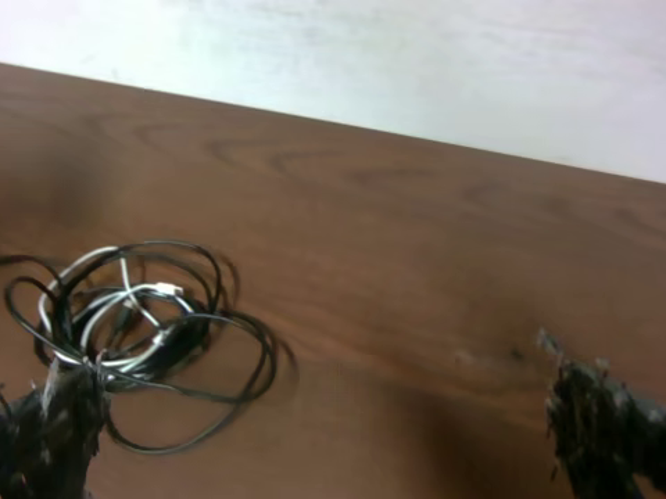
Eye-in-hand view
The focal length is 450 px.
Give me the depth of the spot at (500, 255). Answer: approx. 465 mm
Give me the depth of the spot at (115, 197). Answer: approx. 520 mm
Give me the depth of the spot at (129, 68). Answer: approx. 670 mm
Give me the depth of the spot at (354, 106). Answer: approx. 600 mm
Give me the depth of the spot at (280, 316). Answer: approx. 413 mm
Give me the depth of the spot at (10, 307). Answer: approx. 399 mm
